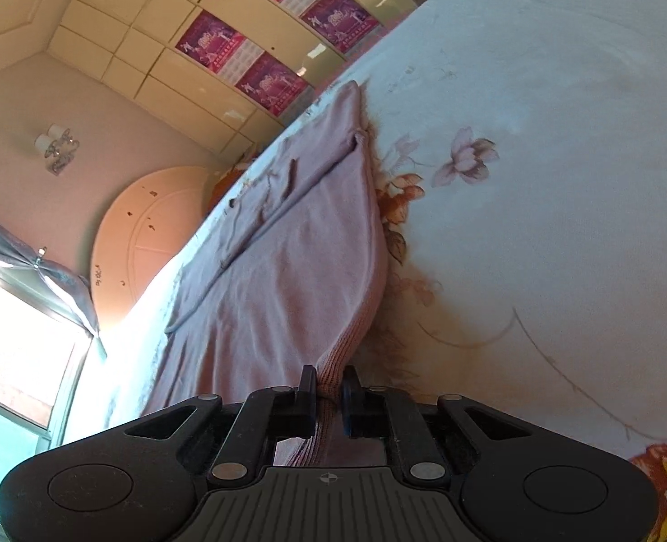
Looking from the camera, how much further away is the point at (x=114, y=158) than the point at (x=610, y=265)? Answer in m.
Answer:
1.750 metres.
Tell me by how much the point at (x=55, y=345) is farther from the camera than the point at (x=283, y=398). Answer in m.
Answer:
1.035 metres.
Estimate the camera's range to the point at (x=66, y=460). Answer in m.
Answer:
0.046 metres.
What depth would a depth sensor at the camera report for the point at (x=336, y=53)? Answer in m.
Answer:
2.205 metres.
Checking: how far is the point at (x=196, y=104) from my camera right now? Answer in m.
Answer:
2.384 metres.
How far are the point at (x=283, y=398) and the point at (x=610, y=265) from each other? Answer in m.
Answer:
0.151 metres.
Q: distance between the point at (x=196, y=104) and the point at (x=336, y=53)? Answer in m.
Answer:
1.194 metres.
